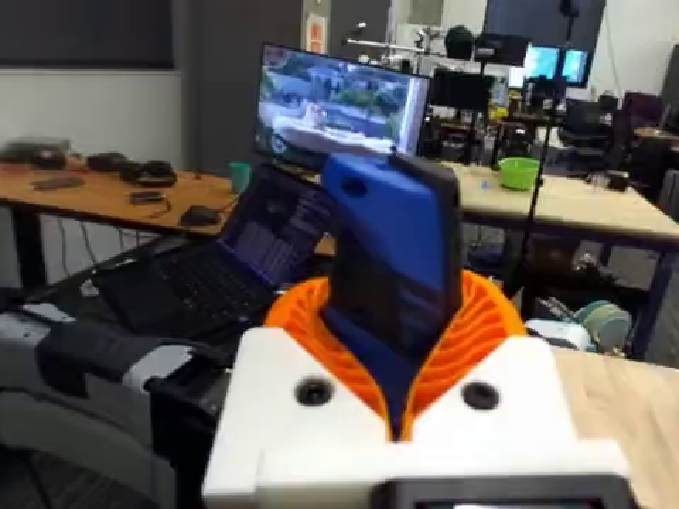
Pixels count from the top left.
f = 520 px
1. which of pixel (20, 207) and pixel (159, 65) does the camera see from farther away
Pixel (159, 65)
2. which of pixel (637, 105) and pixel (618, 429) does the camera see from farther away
Pixel (637, 105)
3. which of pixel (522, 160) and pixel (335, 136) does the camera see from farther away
Pixel (522, 160)
